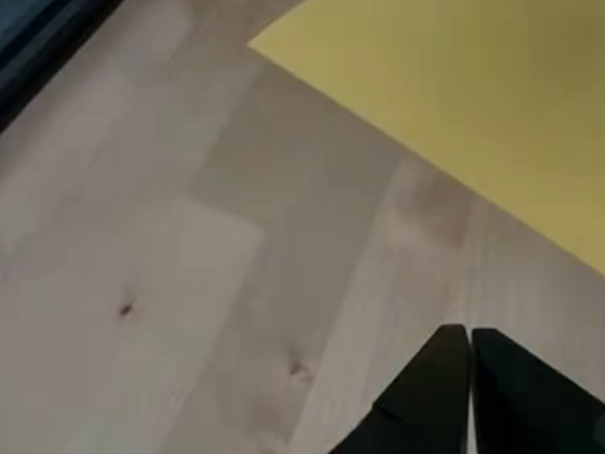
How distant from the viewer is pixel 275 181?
0.310 m

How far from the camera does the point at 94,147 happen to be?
0.311m

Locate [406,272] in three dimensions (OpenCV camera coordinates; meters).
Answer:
(0.048, 0.021, 0.289)

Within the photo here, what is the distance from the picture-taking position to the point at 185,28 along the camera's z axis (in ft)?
1.183

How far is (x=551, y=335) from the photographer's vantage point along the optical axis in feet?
0.909

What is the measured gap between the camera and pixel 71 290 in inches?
10.65

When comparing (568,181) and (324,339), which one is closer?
(324,339)

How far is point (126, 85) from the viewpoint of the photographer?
13.14 inches

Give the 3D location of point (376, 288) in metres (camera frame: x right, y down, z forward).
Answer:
(0.034, 0.028, 0.283)

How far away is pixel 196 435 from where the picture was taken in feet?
0.795

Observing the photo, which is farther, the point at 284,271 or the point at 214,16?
the point at 214,16

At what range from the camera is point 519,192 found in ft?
1.056

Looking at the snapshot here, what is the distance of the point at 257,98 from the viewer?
1.112ft

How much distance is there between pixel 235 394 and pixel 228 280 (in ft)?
0.165

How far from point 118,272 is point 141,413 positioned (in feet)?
0.201

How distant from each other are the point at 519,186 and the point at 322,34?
0.472 ft

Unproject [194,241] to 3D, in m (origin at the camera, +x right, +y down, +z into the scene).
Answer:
(-0.045, 0.007, 0.289)

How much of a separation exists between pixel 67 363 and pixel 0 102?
0.409 ft

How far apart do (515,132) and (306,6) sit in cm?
14.4
